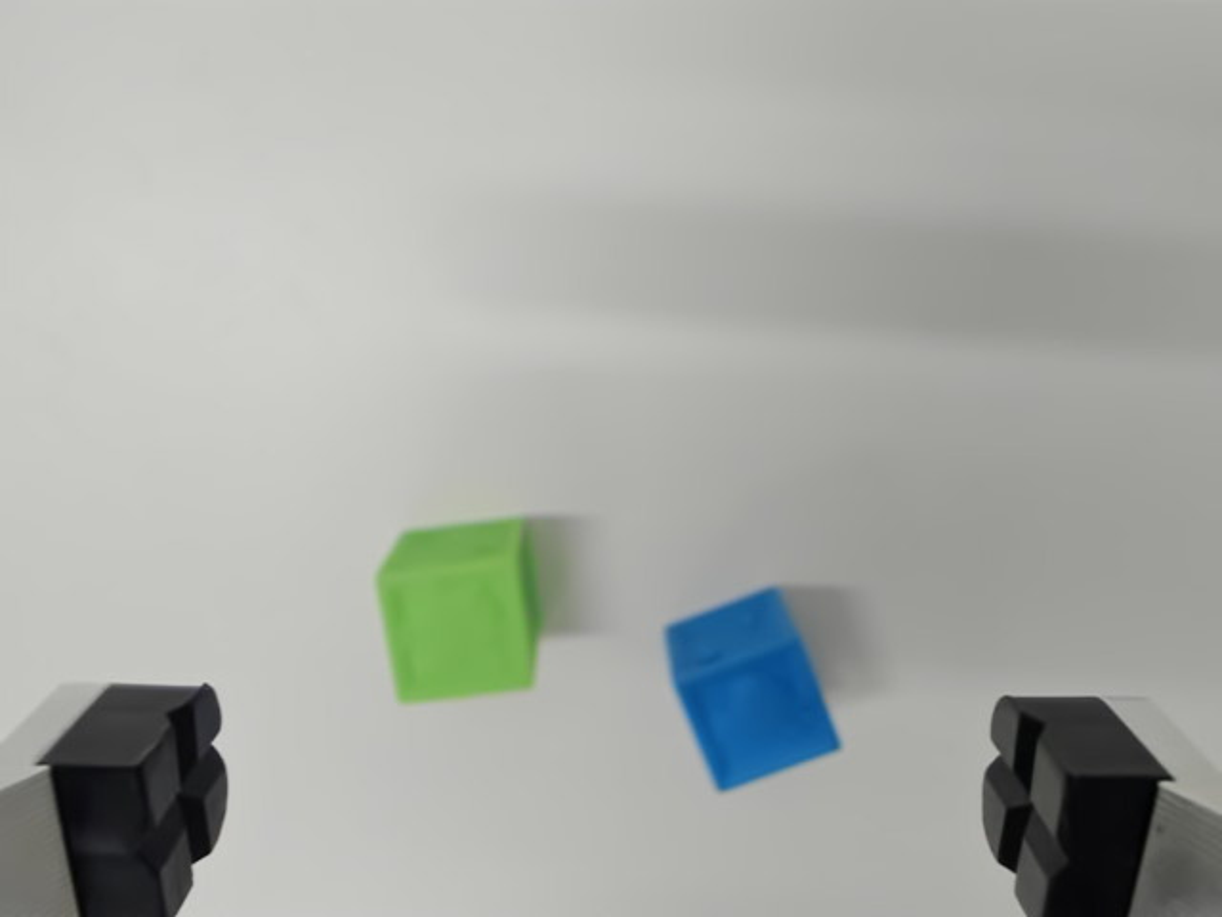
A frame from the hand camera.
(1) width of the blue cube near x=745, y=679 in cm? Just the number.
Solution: 5.2
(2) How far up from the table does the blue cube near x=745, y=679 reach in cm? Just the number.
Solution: 5.0
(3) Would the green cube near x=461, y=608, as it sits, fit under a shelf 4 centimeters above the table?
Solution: No
